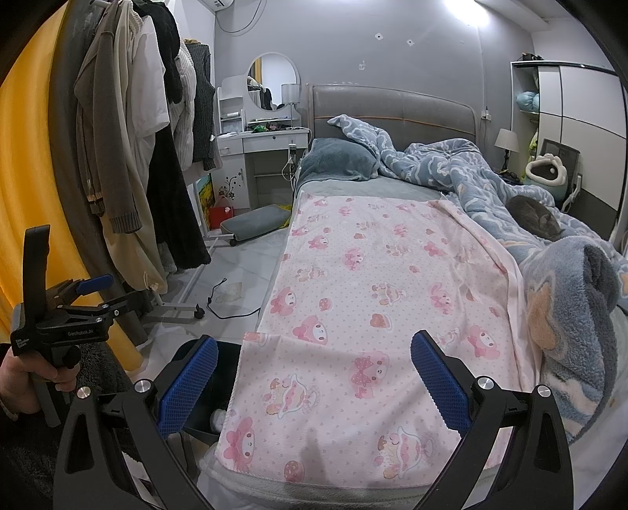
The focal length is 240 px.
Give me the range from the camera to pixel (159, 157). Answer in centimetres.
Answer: 58.6 cm
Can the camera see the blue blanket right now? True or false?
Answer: True
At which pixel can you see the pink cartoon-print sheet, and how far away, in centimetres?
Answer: (385, 290), 39.5 cm
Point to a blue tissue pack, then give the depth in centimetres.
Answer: Not visible
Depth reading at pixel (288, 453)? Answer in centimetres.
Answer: 18.1 cm
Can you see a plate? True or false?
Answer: False
